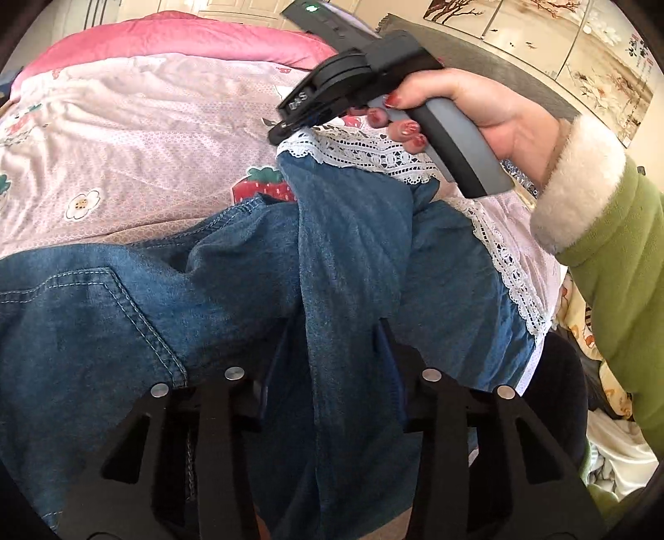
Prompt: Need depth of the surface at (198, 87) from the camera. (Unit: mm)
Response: ~283mm

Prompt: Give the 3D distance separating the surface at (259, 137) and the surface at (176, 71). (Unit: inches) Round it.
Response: ~13in

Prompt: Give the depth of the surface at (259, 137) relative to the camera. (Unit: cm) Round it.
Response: ~24cm

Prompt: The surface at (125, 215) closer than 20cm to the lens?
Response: yes

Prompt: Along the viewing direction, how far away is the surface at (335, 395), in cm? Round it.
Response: ~10cm

